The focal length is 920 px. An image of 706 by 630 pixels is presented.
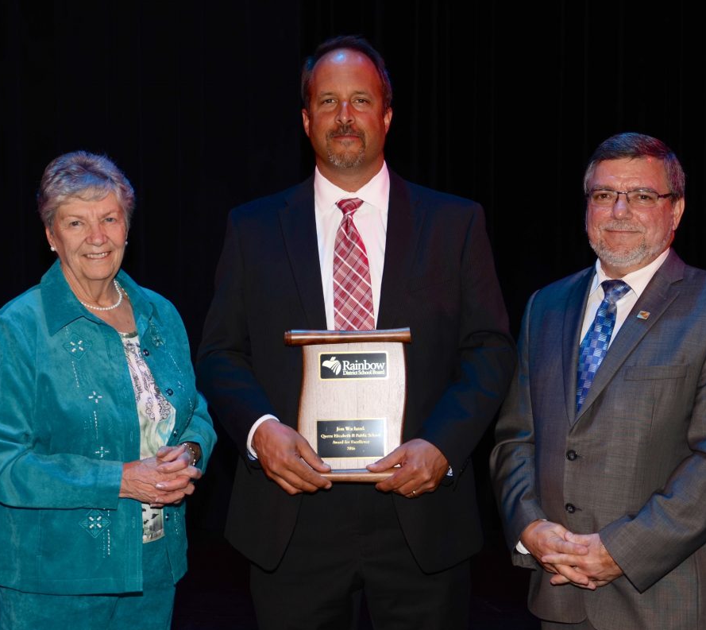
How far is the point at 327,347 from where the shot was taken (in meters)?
2.23

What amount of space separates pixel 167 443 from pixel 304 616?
60cm

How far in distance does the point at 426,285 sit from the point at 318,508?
0.64 meters

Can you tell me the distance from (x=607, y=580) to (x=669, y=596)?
0.49 feet

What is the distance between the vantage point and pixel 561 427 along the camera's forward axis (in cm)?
228

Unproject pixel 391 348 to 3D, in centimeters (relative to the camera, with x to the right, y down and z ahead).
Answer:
(9, 8, 222)

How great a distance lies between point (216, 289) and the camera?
8.29 ft

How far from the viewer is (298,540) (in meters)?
2.36

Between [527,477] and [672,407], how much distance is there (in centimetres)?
42

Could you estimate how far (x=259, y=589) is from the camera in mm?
2414

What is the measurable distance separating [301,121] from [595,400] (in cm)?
389

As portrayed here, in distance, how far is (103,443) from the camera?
241 cm

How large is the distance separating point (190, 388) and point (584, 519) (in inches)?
45.5

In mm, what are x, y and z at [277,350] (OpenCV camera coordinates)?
(-197, 93, 2406)

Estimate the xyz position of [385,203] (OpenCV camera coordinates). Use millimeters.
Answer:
(89, -302, 2487)

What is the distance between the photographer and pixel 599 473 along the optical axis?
7.25 feet

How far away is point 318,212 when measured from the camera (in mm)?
2514

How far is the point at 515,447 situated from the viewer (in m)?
2.44
